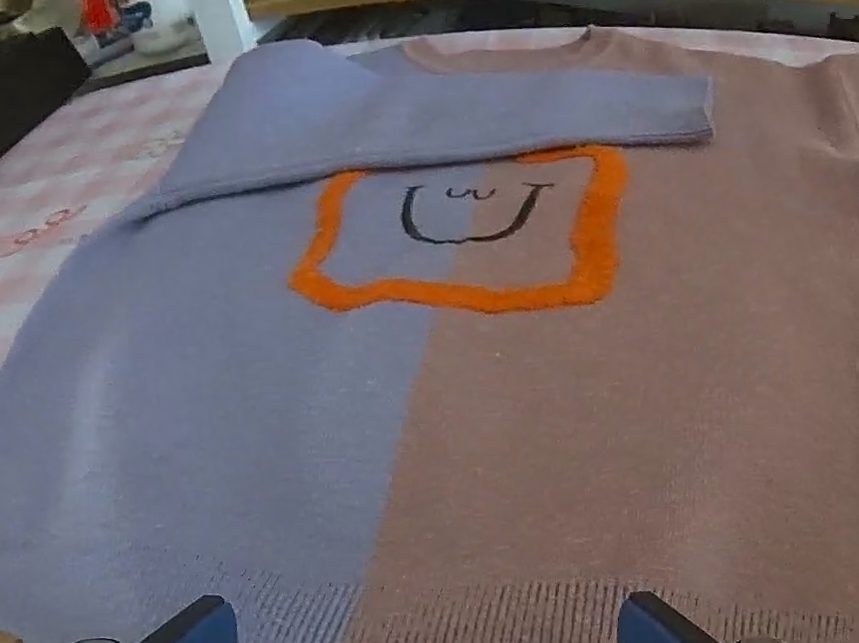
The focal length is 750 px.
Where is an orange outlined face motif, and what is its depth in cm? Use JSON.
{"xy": [545, 236], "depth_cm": 29.2}
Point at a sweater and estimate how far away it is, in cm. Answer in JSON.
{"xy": [439, 407], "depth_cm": 23.7}
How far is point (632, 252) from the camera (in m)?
0.277
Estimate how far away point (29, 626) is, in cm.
20.3
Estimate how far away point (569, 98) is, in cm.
37.3
